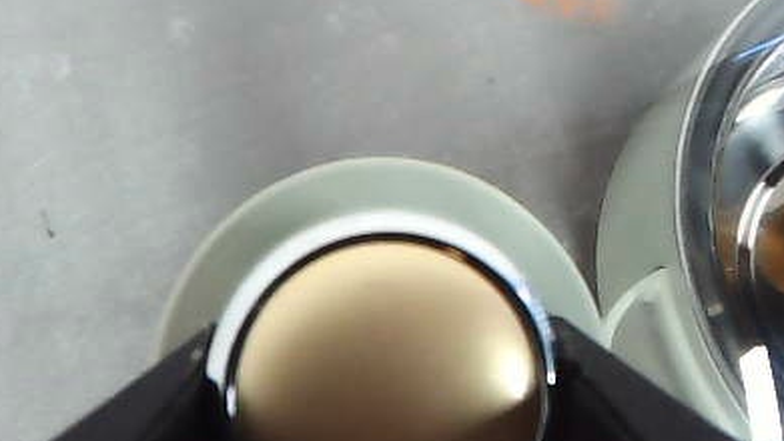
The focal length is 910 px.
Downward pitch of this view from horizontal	76 deg
